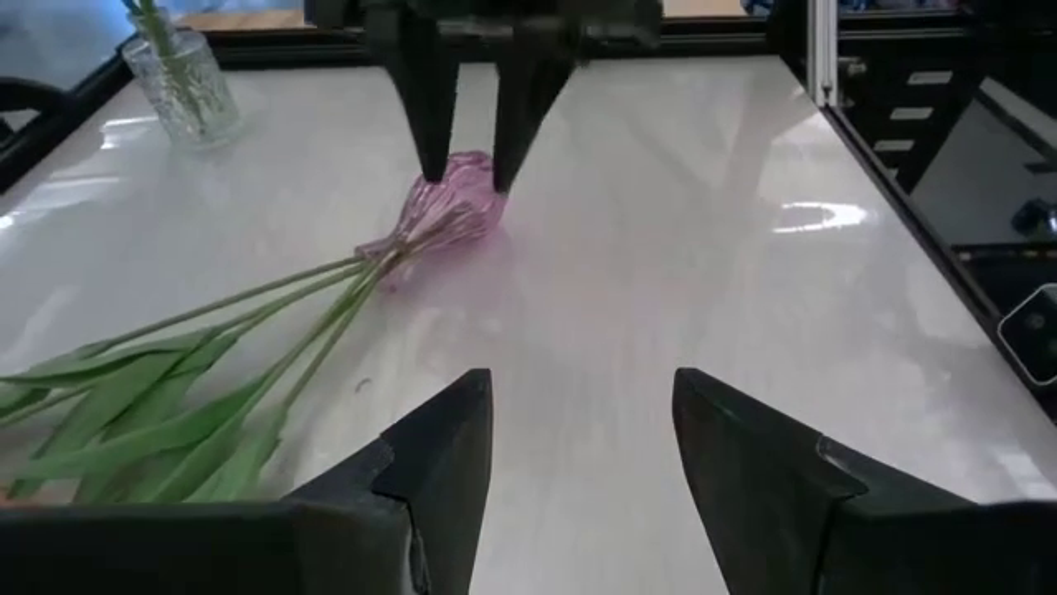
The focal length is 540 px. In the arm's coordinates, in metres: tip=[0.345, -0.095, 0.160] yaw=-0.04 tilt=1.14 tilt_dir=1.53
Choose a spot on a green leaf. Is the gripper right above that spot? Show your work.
Green leaf: at (119, 389)
Where the gripper would land: below the picture
Error right in the picture ~ -0.227 m
Error up in the picture ~ 0.101 m
Picture right, in the arm's axes = (cos(yaw), sin(yaw)) = (cos(-0.04), sin(-0.04)) = (0.999, -0.040)
Picture up, in the arm's axes = (-sin(yaw), cos(yaw)) = (0.040, 0.999)
Move = error right * picture right + error up * picture up = -0.227 * (0.999, -0.040) + 0.101 * (0.040, 0.999) = (-0.223, 0.110) m
New position = tip + move = (0.345, -0.095) + (-0.223, 0.110) = (0.122, 0.015) m
Distance to move = sqrt((-0.223)**2 + 0.110**2) = 0.249 m
Lined up (within 0.02 m)? 0.249 >= 0.02, so no
